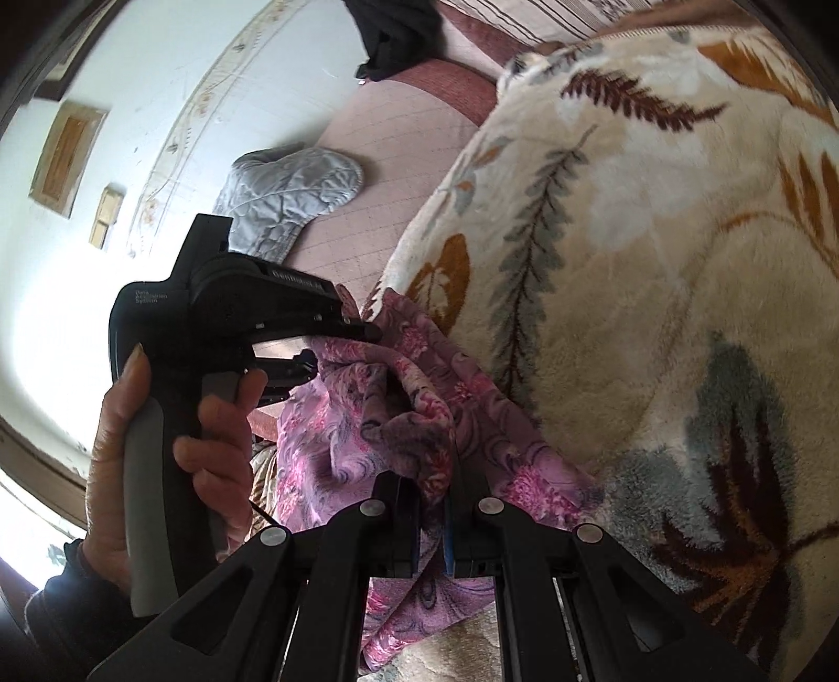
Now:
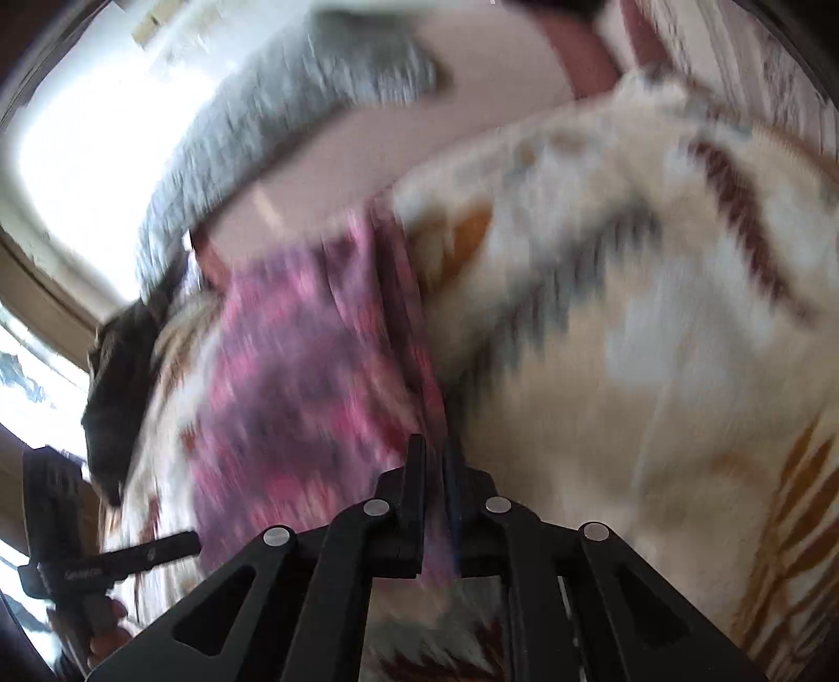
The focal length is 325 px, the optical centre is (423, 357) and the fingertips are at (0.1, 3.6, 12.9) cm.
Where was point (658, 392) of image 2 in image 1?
[645, 231]
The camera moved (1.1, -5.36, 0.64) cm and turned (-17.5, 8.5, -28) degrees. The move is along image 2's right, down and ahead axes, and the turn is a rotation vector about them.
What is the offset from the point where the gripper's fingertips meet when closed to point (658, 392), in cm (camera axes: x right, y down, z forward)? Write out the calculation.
Match in image 1: (645, 231)
Lens distortion: significant, but it mostly cancels in the depth
Without the rotation = (645, 231) rotated by (17.5, -8.5, 28) degrees = (658, 243)
Disparity in y = 243 − 392 = -149 px
Pixels from centre = 243 − 357 = -114 px
Depth = (focal length × move down − pixels from centre × move ahead) / disparity = (325 × (-5.36) − (-114) × 0.64) / (-149) = (-1742 − (-72.96)) / (-149) = -1669.04 / (-149) = 11.2 cm
Right of the camera ≈ 10.1 cm
Down from the camera ≈ 1.5 cm
From the fingertips = (right, down, depth) − fingertips = (10.1, 1.5, 11.2) − (0.1, 3.6, 12.9) = (10.0, -2.1, -1.7) cm
Between the fingers? no
